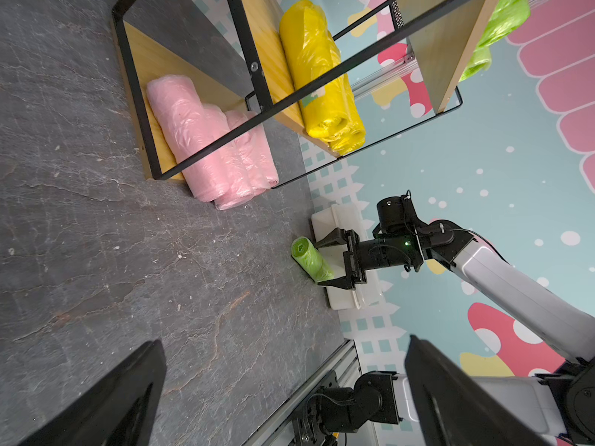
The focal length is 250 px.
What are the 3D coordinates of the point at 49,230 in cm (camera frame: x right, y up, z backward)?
(-19.7, -0.6, -18.5)

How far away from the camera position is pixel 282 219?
575mm

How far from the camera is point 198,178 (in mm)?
301

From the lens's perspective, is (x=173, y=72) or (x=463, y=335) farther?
(x=463, y=335)

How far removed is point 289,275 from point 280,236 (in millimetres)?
80

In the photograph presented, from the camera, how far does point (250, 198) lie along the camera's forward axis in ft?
1.226

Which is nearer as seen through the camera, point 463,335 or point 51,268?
point 51,268

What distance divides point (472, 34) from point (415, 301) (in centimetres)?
64.7

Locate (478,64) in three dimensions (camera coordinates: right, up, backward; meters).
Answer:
(0.218, 0.180, -0.312)

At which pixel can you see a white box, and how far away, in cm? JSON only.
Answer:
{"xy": [325, 223], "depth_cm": 69.1}

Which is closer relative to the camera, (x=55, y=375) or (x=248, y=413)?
(x=55, y=375)

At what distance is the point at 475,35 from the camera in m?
0.210

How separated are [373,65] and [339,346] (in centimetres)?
80.7

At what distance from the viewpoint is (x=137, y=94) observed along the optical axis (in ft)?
0.923

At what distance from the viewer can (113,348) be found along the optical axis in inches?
8.07

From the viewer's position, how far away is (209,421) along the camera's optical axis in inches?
10.61

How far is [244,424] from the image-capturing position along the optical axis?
0.311m

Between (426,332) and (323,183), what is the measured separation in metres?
0.513
